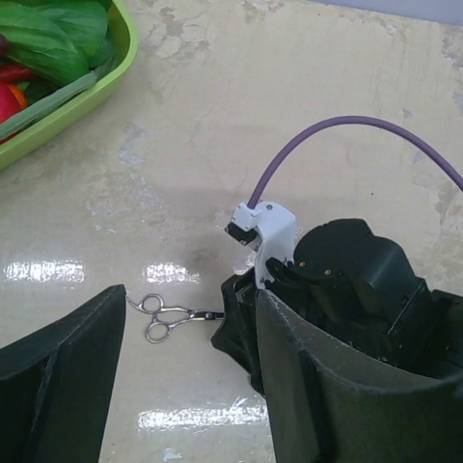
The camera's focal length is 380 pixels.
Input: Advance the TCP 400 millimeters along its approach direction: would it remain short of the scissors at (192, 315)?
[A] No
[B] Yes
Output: A
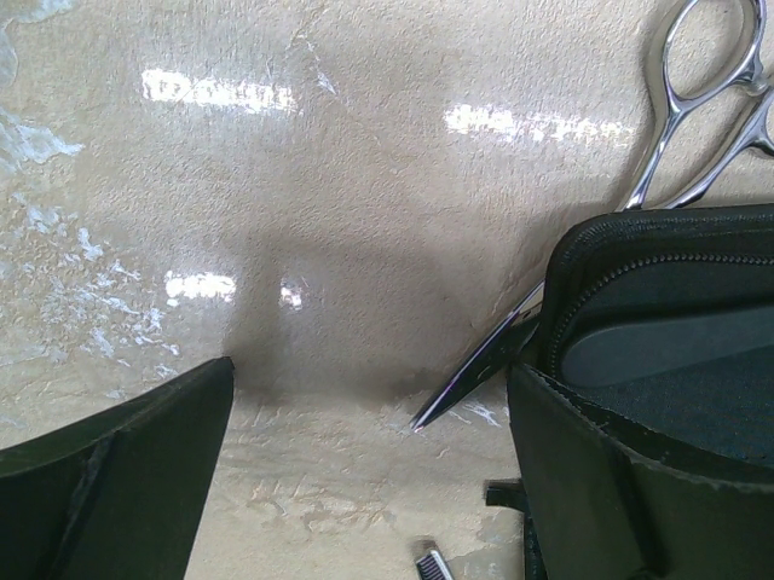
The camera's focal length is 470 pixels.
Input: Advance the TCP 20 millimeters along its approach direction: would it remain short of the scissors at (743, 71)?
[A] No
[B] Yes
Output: B
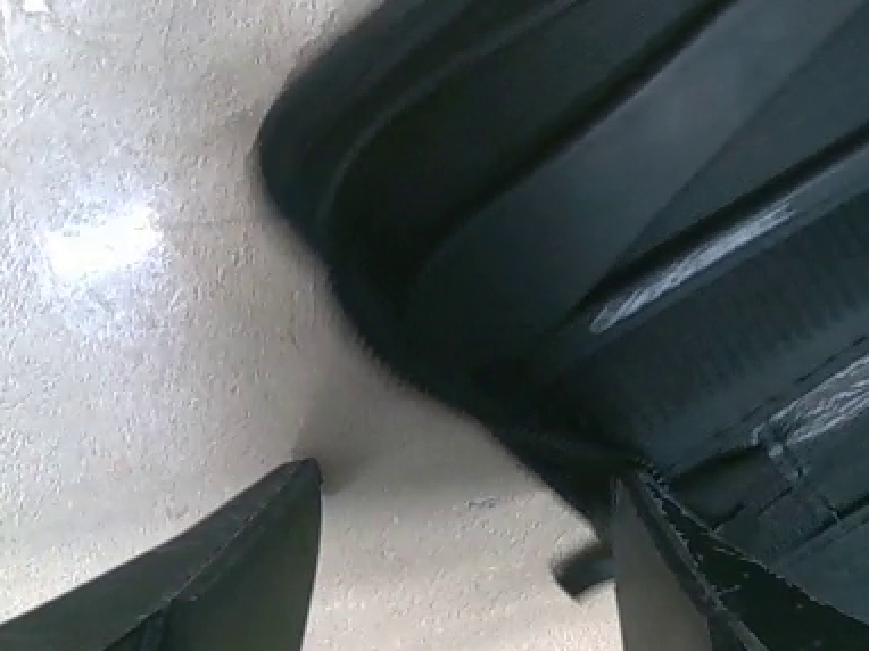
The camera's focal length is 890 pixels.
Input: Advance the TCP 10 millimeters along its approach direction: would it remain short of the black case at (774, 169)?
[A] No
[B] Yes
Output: B
